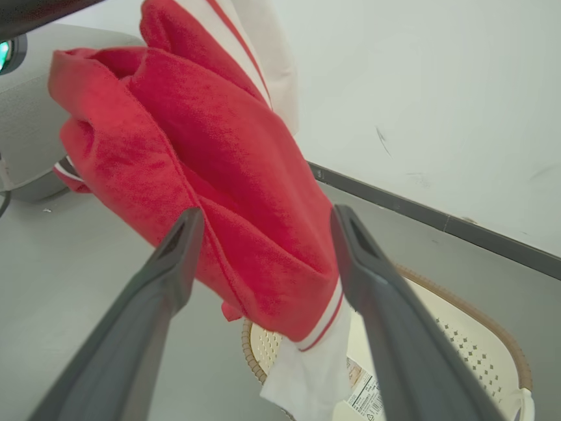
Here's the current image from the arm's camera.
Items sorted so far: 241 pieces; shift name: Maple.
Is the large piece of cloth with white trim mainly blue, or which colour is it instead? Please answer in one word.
Red
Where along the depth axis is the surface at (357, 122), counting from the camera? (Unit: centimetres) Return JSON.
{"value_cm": 66.4}
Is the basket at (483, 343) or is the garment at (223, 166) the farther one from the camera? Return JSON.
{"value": "basket"}
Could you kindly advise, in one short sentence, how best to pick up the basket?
Please grasp it gently by its rim and keep it level while lifting.
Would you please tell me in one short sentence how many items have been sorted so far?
So far, 241 pieces have been sorted.
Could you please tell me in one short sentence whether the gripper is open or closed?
The gripper is open, with its two fingers spread apart.
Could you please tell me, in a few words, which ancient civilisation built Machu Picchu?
The Inca civilisation
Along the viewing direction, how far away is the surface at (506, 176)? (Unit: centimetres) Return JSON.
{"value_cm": 53.9}
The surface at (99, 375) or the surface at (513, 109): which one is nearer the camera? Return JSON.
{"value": "surface at (99, 375)"}
